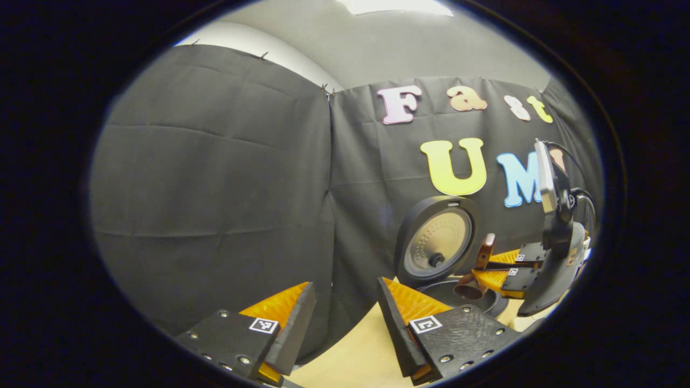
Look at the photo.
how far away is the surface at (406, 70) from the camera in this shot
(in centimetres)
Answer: about 169.1 centimetres
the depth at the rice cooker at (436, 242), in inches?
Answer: about 14.9 inches
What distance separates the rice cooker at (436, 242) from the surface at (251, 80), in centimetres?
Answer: about 103.5 centimetres
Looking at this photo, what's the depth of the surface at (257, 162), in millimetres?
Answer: about 600 millimetres
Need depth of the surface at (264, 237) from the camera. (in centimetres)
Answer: about 58.0 centimetres
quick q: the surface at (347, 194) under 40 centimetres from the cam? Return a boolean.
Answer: false
